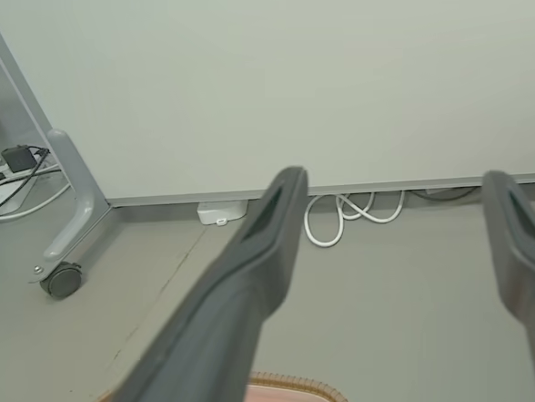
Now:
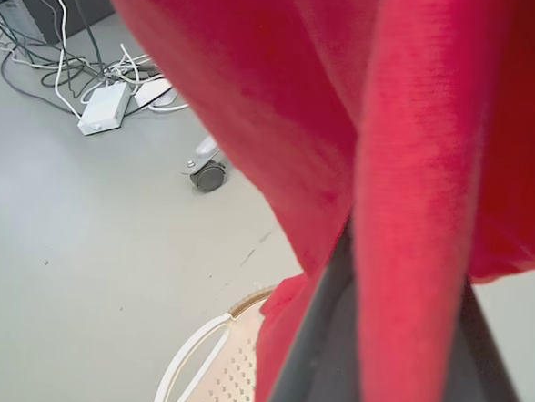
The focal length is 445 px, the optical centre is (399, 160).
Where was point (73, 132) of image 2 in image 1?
out of view
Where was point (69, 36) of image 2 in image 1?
out of view
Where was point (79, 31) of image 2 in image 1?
out of view
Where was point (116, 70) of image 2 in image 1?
out of view
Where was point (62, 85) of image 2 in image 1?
out of view
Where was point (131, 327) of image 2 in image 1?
out of view
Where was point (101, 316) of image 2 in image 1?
out of view
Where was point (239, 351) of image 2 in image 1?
out of view
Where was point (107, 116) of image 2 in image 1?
out of view
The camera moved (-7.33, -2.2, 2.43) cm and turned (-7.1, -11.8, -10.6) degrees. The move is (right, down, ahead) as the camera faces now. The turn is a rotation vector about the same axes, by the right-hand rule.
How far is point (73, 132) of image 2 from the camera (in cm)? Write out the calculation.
Same point in image 1: out of view, so can't triangulate
Estimated depth ≈ 113.0 cm
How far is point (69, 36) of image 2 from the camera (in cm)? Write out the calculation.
Same point in image 1: out of view, so can't triangulate
Estimated depth ≈ 159.8 cm
